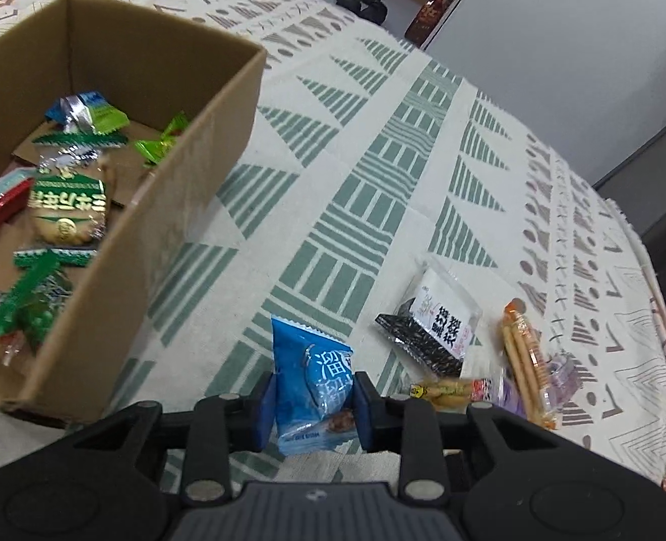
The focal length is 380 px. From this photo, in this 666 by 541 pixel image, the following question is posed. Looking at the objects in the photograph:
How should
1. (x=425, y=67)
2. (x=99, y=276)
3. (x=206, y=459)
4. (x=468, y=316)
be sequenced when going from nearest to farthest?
(x=206, y=459)
(x=99, y=276)
(x=468, y=316)
(x=425, y=67)

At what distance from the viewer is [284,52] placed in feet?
1.158

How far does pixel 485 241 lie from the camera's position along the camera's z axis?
31.9 cm

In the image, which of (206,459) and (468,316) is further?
(468,316)

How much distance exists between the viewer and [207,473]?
0.201 ft

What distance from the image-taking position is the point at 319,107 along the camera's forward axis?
0.322 meters

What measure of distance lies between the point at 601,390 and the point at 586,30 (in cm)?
131.4

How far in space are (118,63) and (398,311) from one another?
0.806 feet

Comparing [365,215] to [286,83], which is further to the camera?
[286,83]

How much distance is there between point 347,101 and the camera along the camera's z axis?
1.141 feet

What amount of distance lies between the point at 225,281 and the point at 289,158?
11.5cm

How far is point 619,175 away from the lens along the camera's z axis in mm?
1188

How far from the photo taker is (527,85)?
118.6cm

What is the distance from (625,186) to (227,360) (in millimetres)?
1592

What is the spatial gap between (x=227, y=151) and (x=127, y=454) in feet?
0.529

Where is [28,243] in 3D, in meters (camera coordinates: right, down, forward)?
(-0.169, -0.018, 0.159)

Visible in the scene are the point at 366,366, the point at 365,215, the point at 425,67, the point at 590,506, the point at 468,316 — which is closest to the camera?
the point at 590,506

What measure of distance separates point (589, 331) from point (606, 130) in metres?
1.309

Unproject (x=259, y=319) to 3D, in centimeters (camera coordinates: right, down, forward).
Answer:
(-4.1, 2.7, 20.5)

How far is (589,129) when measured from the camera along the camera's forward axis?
1.169m

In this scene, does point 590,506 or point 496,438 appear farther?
point 496,438

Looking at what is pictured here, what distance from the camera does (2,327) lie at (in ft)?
0.373

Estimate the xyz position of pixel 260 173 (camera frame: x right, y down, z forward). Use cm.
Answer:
(-5.1, -6.9, 25.5)
